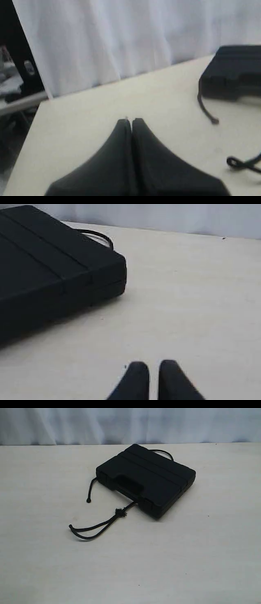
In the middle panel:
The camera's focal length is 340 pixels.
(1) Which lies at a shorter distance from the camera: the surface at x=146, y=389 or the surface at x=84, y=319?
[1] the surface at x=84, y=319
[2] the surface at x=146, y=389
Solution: 2
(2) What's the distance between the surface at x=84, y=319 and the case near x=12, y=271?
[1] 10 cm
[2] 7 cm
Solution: 1
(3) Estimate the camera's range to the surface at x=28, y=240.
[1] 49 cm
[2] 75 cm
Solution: 1
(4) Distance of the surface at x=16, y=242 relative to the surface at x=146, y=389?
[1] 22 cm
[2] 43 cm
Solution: 2
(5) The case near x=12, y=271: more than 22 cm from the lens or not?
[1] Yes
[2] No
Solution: 1
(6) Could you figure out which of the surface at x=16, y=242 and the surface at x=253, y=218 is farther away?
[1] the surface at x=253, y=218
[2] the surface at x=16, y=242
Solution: 1
